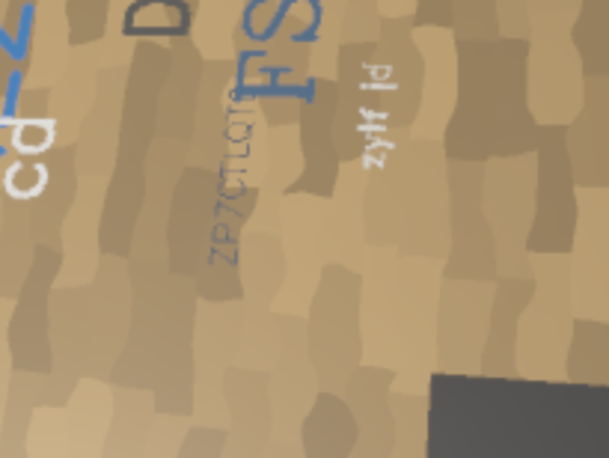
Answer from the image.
3D dist the spot at pixel (515, 126) to the spot at pixel (319, 388) - 8.1 centimeters.
camera-to-spot at pixel (31, 57) distance - 31.4 centimeters.
line length the spot at pixel (31, 57) to the spot at pixel (301, 120) - 7.9 centimeters.
distance from camera to the spot at pixel (301, 120) - 30.0 centimeters.
depth of the spot at pixel (399, 248) - 28.5 centimeters.
the spot at pixel (515, 126) depth value - 29.4 centimeters.
